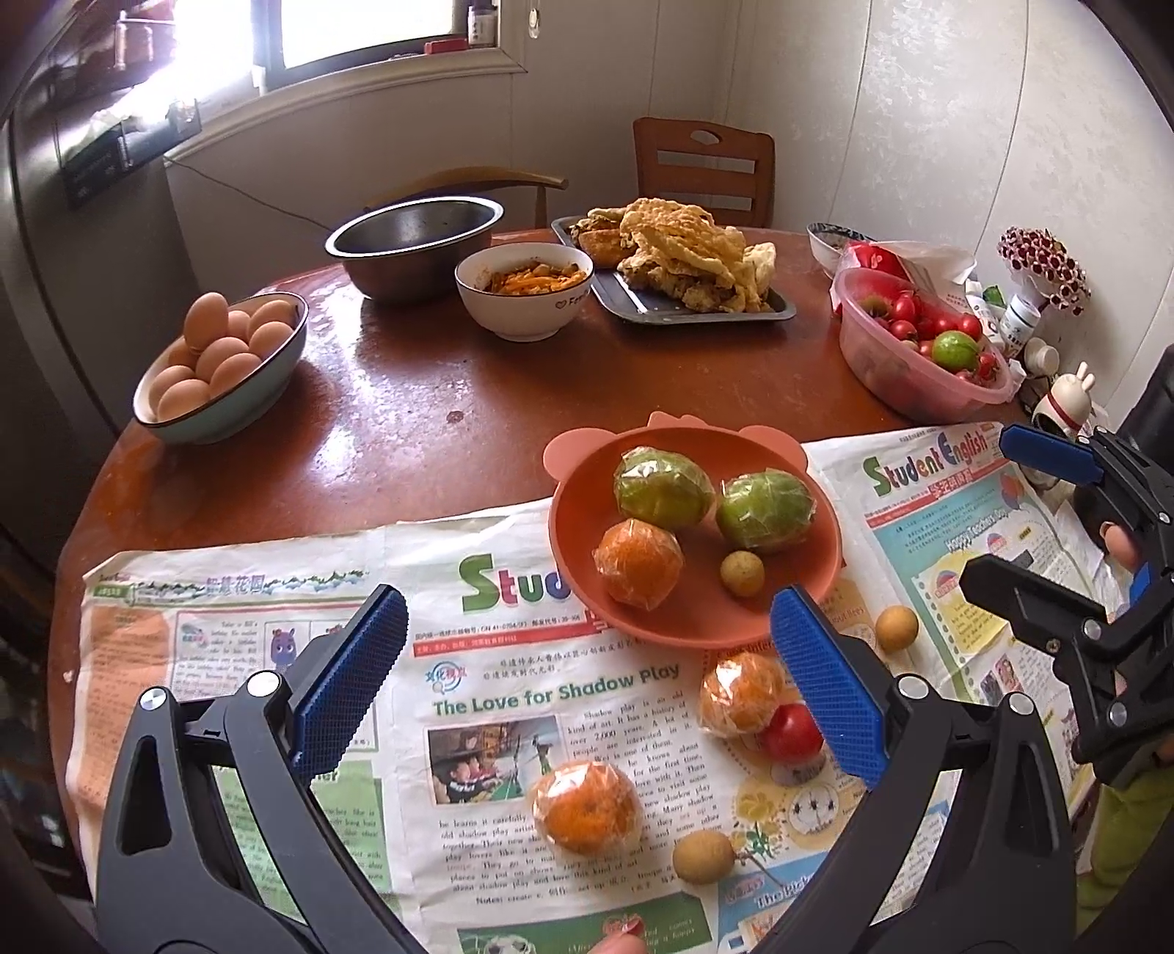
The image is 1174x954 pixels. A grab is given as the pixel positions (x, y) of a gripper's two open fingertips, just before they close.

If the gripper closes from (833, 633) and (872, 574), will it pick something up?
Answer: No

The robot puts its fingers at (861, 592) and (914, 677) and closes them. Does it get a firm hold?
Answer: Yes

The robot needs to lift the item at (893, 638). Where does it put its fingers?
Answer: [[879, 679], [901, 595]]

